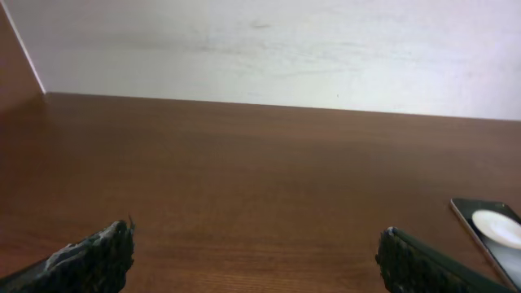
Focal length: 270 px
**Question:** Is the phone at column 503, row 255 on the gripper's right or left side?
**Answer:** Right

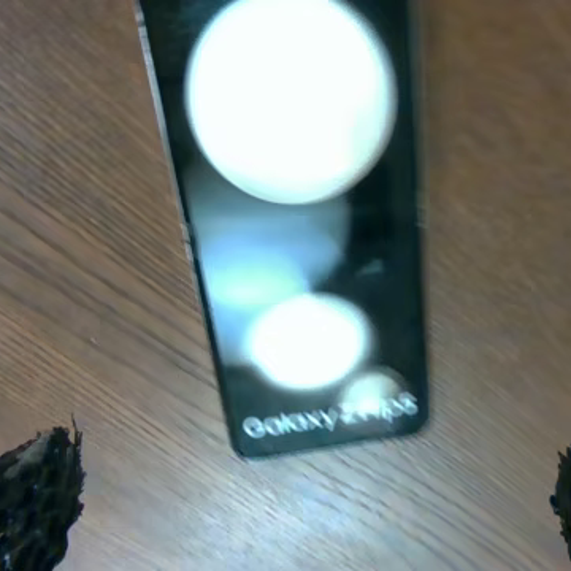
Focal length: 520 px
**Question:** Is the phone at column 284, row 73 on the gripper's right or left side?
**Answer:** Left

